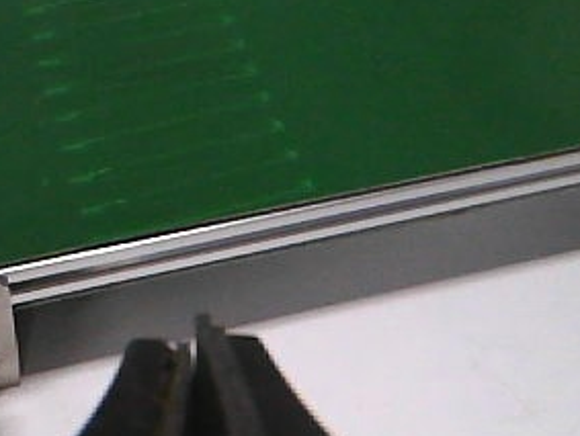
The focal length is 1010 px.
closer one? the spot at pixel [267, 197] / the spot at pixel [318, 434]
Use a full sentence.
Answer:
Weighing the spot at pixel [267, 197] against the spot at pixel [318, 434] for camera distance, the nearer is the spot at pixel [318, 434].
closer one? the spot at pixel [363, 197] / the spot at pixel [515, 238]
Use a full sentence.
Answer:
Weighing the spot at pixel [363, 197] against the spot at pixel [515, 238] for camera distance, the nearer is the spot at pixel [363, 197].
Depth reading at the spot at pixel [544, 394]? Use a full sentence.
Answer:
Along the camera's viewing axis, the spot at pixel [544, 394] is 404 millimeters out.
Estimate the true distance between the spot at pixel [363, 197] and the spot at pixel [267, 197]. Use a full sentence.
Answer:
The vector from the spot at pixel [363, 197] to the spot at pixel [267, 197] has a length of 34 millimeters.
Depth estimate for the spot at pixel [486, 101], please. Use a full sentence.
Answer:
In this image, the depth of the spot at pixel [486, 101] is roughly 393 millimeters.
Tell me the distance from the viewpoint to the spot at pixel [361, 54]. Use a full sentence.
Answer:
Looking through the camera, the spot at pixel [361, 54] is about 402 millimeters away.
